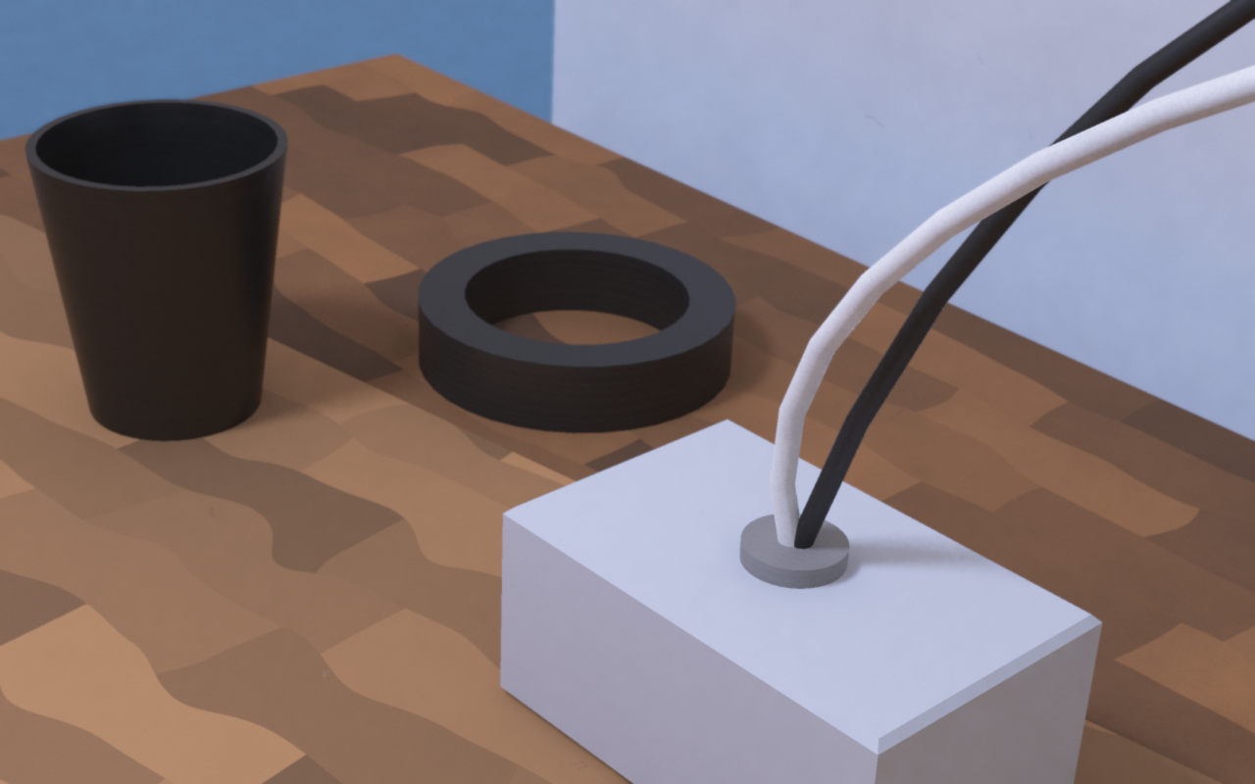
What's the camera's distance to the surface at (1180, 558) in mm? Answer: 598 mm.
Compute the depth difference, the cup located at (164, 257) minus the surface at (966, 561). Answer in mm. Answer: 110 mm.
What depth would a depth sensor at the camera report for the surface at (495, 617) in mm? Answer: 553 mm.
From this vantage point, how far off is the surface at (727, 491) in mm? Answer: 508 mm.
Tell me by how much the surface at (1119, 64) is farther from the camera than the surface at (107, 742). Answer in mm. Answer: 297 mm.
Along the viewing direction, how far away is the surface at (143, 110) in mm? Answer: 644 mm.
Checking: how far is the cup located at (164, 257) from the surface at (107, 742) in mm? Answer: 157 mm.
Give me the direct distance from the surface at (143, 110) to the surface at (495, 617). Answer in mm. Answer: 212 mm.
